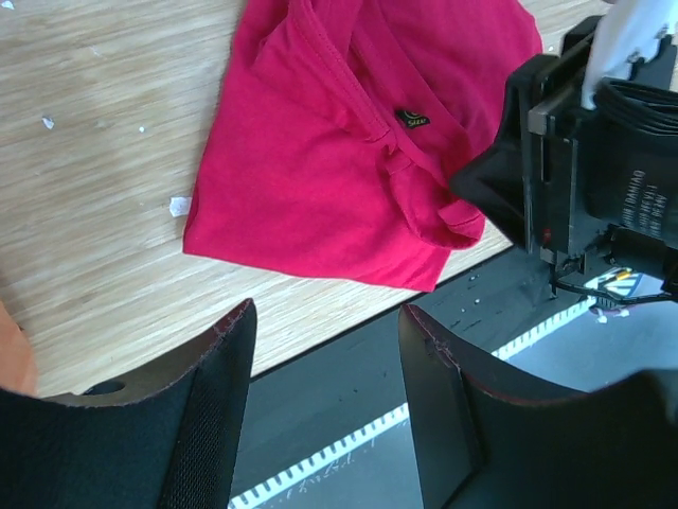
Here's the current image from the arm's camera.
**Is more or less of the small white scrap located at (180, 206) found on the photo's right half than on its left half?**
less

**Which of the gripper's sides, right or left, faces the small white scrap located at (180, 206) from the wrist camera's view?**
left

